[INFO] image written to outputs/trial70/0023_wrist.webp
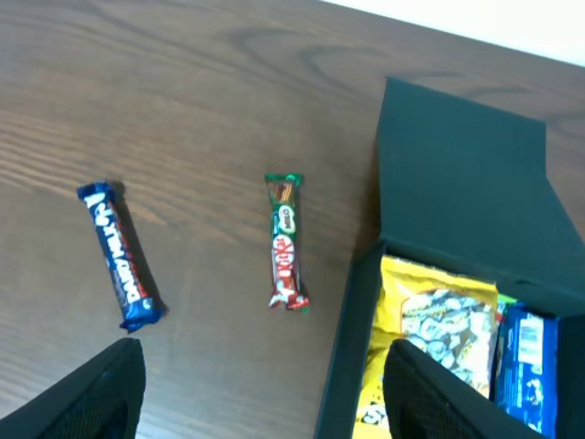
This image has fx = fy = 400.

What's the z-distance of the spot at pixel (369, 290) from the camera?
~325 millimeters
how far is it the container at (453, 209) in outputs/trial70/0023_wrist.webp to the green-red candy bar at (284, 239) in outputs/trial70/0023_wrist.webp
~159 millimeters
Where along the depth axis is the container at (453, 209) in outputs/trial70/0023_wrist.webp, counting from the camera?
~377 millimeters
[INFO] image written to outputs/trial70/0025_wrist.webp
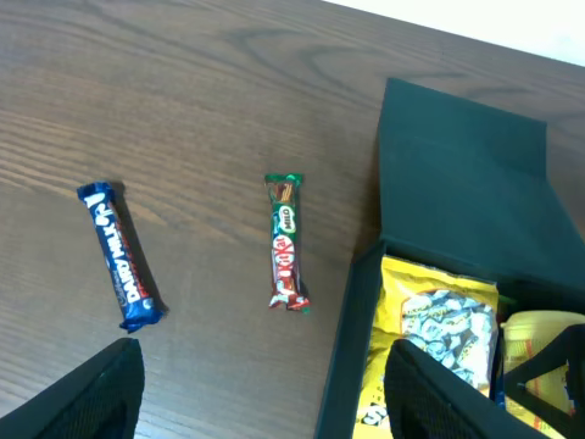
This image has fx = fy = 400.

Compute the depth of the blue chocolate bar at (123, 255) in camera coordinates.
~337 millimeters
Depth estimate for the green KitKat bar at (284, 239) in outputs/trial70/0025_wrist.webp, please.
~368 millimeters
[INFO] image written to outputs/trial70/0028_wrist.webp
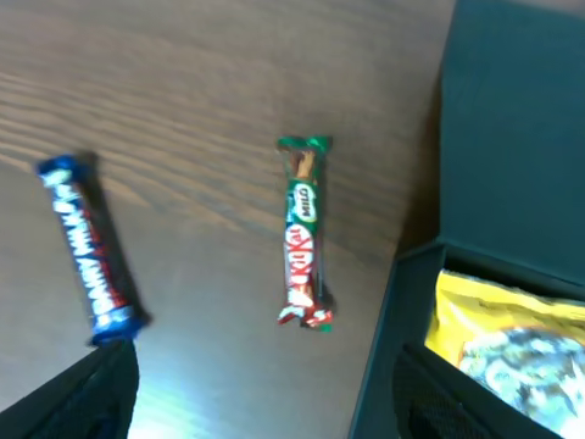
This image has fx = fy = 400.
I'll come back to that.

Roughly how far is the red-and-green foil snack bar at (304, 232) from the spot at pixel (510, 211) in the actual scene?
~123 millimeters
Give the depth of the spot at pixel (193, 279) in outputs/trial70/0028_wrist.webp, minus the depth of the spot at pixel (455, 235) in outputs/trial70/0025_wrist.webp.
-63 millimeters
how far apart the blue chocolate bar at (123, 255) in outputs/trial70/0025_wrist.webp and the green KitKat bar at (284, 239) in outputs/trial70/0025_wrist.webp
~144 millimeters
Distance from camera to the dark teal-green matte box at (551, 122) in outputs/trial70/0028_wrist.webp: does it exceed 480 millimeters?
no
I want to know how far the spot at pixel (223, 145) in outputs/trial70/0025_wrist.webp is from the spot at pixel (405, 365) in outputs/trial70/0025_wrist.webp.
~367 millimeters
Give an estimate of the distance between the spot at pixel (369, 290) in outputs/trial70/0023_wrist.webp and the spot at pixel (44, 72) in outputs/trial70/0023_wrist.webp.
~415 millimeters
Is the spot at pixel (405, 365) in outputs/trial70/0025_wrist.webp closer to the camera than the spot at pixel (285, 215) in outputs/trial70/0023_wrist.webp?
yes
